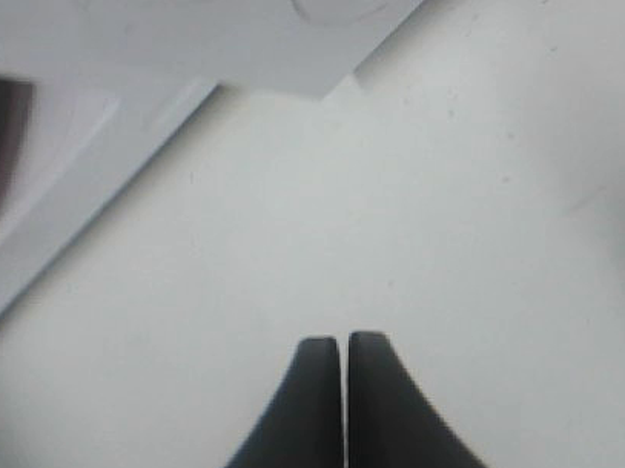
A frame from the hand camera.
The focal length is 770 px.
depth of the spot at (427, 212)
around 220 millimetres

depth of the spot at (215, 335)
around 275 millimetres

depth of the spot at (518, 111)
around 203 millimetres

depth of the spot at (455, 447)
around 88 millimetres

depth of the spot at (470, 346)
around 209 millimetres

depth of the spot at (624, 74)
around 185 millimetres

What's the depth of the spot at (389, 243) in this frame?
around 228 millimetres

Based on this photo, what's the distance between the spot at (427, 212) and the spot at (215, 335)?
around 96 millimetres

